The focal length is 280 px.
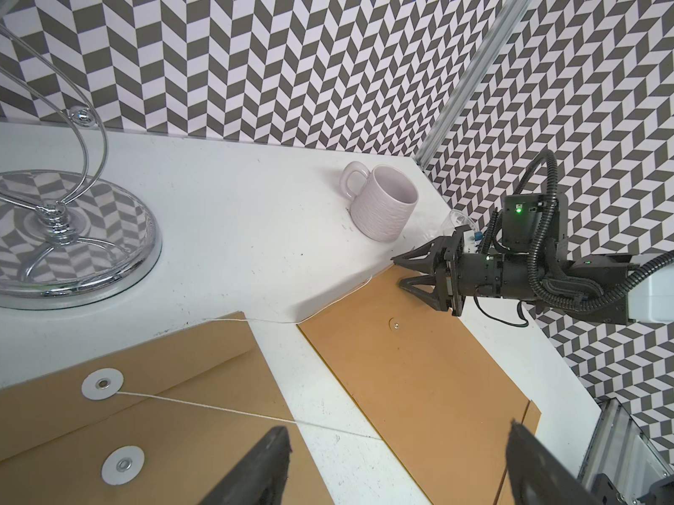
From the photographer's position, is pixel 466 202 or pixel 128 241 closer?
pixel 128 241

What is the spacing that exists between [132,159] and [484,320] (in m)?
0.590

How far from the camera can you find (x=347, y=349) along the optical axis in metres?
0.359

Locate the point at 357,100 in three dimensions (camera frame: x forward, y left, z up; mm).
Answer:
(580, -46, 281)

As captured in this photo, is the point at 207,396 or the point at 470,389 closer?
the point at 207,396

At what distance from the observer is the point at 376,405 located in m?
0.327

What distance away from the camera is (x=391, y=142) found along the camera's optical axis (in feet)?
2.319

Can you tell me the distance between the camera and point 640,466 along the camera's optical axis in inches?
15.54

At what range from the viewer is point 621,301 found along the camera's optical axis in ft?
0.717

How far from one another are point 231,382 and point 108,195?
23.8 centimetres

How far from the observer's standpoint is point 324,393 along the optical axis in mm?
318

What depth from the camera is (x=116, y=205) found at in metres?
0.356

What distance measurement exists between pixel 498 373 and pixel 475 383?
6.1 centimetres

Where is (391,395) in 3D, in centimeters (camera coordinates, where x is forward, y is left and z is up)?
(34.1, -7.0, -17.0)

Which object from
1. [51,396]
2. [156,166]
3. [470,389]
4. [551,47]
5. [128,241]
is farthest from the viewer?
[551,47]

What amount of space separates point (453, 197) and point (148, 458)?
726mm

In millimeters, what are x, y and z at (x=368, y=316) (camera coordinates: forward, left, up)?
(402, -49, -89)

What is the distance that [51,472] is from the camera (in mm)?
229

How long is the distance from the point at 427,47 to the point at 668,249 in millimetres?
553

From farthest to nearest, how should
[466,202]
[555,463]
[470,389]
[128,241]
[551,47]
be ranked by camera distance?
[466,202], [551,47], [470,389], [128,241], [555,463]

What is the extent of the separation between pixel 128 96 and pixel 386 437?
527 millimetres

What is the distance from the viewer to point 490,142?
2.055 ft
